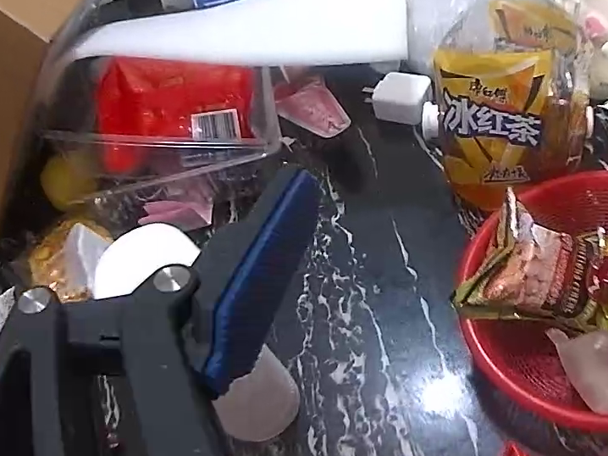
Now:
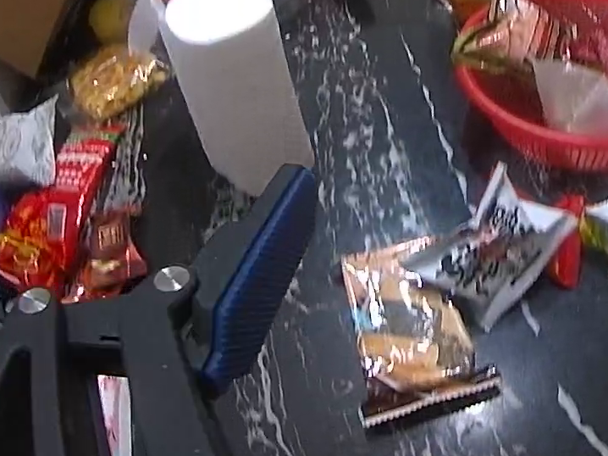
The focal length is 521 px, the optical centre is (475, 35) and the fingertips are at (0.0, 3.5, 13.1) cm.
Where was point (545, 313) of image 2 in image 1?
out of view
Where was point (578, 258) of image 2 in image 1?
out of view
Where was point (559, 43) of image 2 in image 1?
[585, 273]
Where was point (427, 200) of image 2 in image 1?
[432, 454]
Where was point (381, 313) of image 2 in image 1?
out of view
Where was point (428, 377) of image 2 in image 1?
out of view
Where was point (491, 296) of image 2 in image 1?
out of view
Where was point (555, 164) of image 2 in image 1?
[582, 430]
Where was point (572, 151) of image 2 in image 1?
[601, 427]
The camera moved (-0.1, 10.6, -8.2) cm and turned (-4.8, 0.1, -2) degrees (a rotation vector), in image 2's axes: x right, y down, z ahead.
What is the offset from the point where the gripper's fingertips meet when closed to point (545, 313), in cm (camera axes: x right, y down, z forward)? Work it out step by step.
Same point in image 1: out of view, so can't triangulate
Depth ~ 25.2 cm
Right of the camera ~ 3.8 cm
Down from the camera ~ 15.0 cm
From the fingertips = (right, down, depth) - fingertips = (3.8, 15.0, 25.2) - (0.0, 3.5, 13.1) = (3.8, 11.5, 12.1) cm
Between the fingers? no
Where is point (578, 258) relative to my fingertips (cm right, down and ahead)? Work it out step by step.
Same point in image 1: out of view, so can't triangulate
Depth ~ 27.0 cm
Right of the camera ~ 5.8 cm
Down from the camera ~ 12.6 cm
From the fingertips = (right, down, depth) - fingertips = (5.8, 12.6, 27.0) - (0.0, 3.5, 13.1) = (5.8, 9.1, 13.9) cm
Between the fingers? no
